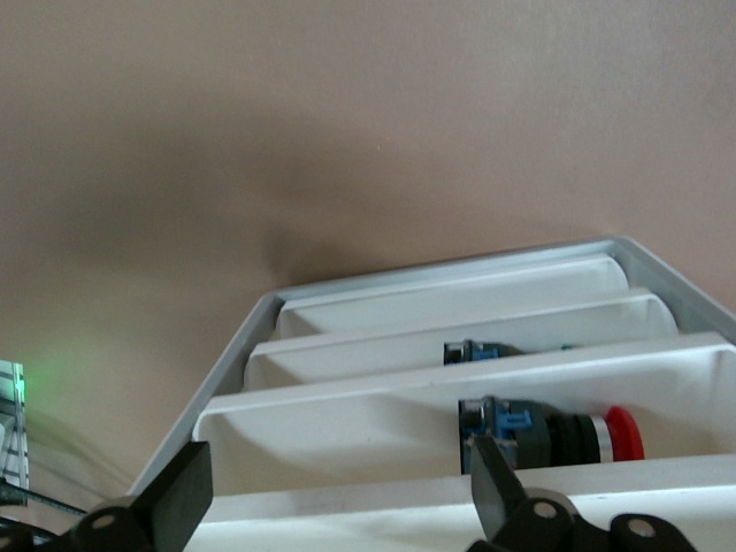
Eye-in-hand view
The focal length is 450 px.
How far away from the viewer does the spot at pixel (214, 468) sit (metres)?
0.221

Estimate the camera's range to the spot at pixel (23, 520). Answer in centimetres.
56.0

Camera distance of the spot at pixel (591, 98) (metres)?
0.288

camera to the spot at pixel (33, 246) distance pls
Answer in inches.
15.1

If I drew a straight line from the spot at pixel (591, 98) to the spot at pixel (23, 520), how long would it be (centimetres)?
76.9

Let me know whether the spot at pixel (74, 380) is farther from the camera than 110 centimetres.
no

